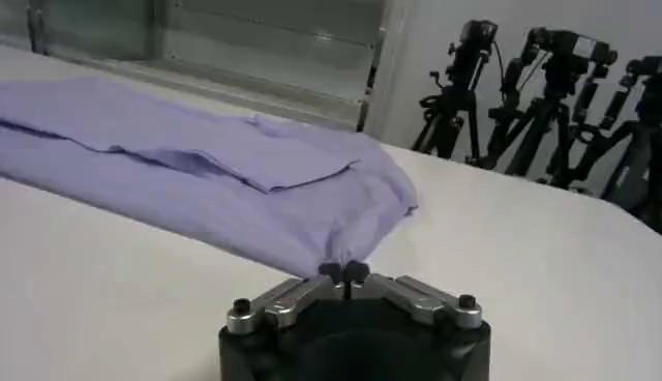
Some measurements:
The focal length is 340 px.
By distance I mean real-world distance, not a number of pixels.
The straight-line distance between the spot at pixel (628, 175) and the spot at pixel (587, 177) is 0.221 metres.
Along the camera's viewing axis, the spot at pixel (628, 175) is 0.947 metres out.
Checking the spot at pixel (409, 33) against the spot at pixel (574, 97), the farther from the camera turns out to be the spot at pixel (409, 33).
Of the spot at pixel (458, 121) and the spot at pixel (587, 177), the one with the larger depth is the spot at pixel (587, 177).
